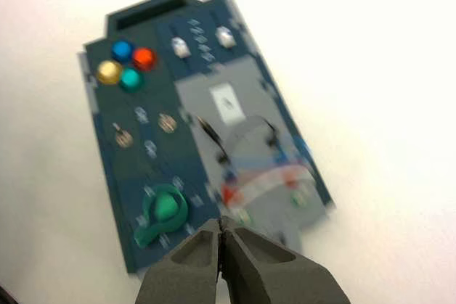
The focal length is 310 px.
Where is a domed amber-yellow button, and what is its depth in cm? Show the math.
Position in the image: (109, 71)
Edges: (96, 72), (120, 72)
Span in the image = 120 - 96 = 24 px
Physical span ≈ 3.1 cm
Depth = focal length × physical span / span in the image = 310 × 3.1 / 24 = 40.0 cm
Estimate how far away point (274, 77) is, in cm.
45.8
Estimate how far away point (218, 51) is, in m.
0.381
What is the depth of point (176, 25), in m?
0.402
